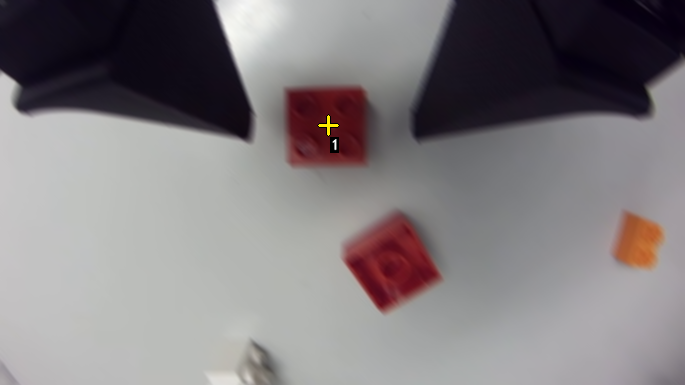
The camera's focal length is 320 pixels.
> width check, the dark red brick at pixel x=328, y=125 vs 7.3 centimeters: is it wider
no
